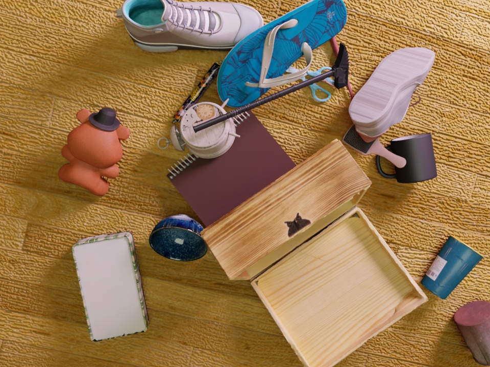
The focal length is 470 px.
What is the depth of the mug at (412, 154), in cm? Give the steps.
Edge pixels: (375, 158), (435, 158)
True size across the view ≈ 12.1 cm
Size in the image = 435 - 375 = 60 px
Depth = focal length × true size / size in the image = 470 × 12.1 / 60 = 94.8 cm
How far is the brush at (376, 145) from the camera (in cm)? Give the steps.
Edge pixels: (345, 133), (406, 164)
True size across the view ≈ 13.5 cm
Size in the image = √((406 - 345)² + (164 - 133)²) = 68 px
Depth = focal length × true size / size in the image = 470 × 13.5 / 68 = 93.3 cm
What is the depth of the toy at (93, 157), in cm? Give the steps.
Edge pixels: (112, 109), (79, 186)
True size across the view ≈ 15.7 cm
Size in the image = √((112 - 79)² + (186 - 109)²) = 84 px
Depth = focal length × true size / size in the image = 470 × 15.7 / 84 = 87.8 cm
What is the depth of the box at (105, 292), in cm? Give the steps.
Edge pixels: (100, 234), (122, 336)
True size across the view ≈ 20.5 cm
Size in the image = √((122 - 100)² + (336 - 234)²) = 104 px
Depth = focal length × true size / size in the image = 470 × 20.5 / 104 = 92.6 cm
